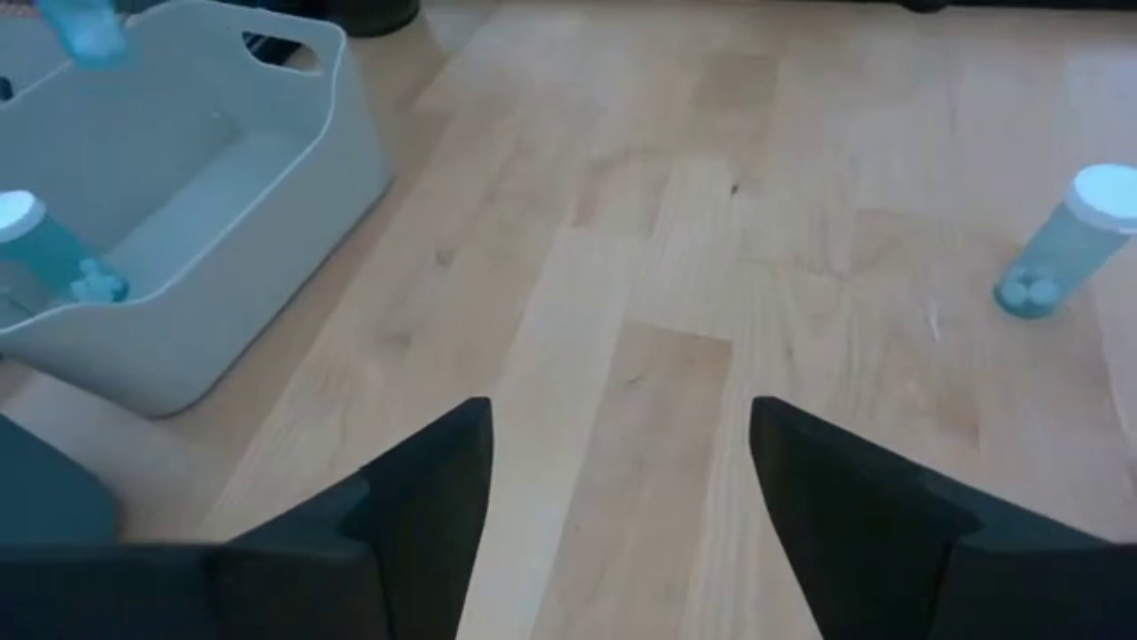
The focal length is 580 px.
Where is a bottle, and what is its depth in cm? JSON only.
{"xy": [1088, 230], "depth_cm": 19.6}
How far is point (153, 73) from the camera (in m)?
0.309
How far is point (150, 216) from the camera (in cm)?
32.9
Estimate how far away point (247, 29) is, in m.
0.303
